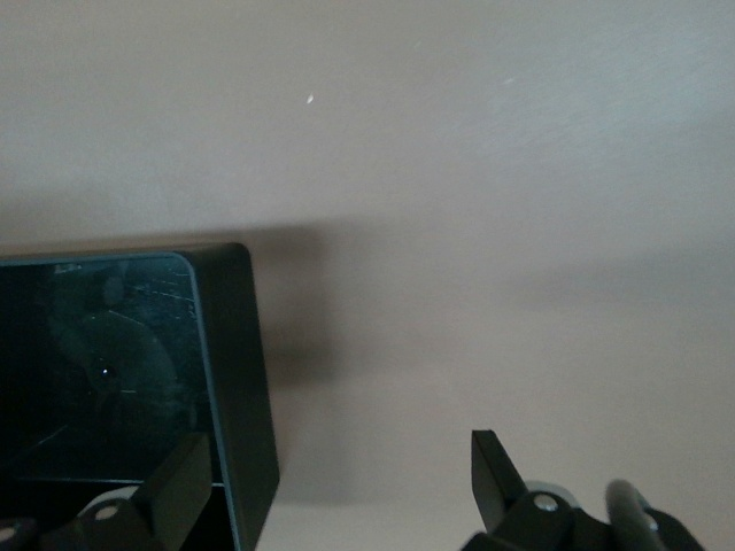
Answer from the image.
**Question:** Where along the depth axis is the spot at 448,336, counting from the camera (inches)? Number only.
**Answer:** 13.7

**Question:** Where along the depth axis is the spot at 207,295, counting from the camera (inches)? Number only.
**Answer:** 10.0

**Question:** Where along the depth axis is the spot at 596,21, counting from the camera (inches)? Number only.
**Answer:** 11.2

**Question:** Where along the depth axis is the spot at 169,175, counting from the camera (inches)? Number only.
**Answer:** 13.7

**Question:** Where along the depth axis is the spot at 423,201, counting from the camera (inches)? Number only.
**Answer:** 12.9

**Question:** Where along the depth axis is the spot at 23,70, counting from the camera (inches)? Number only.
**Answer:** 13.5

